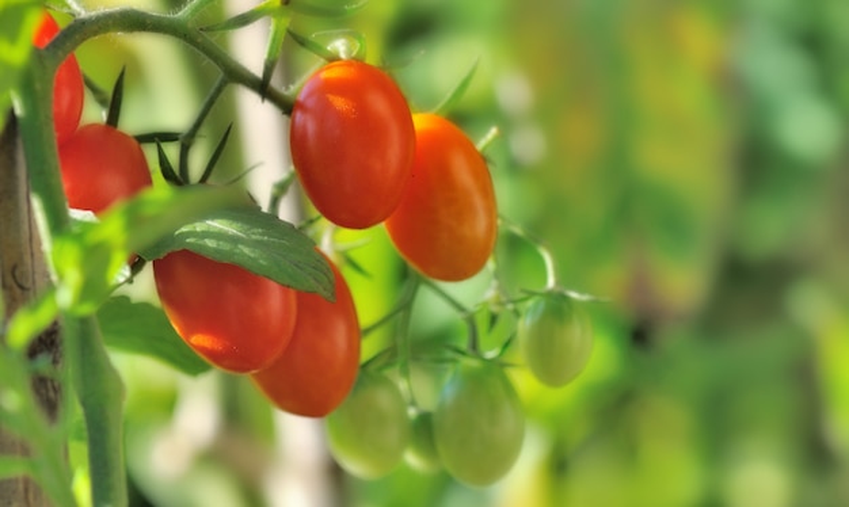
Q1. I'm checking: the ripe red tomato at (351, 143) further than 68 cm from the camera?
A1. no

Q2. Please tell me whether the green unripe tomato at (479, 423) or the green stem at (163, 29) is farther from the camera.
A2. The green unripe tomato, I'd say.

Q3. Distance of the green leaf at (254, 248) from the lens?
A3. 41.6 cm, roughly.

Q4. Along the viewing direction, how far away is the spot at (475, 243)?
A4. 46.6 cm or so.

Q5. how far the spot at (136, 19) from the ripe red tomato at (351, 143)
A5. About 5.9 cm apart.

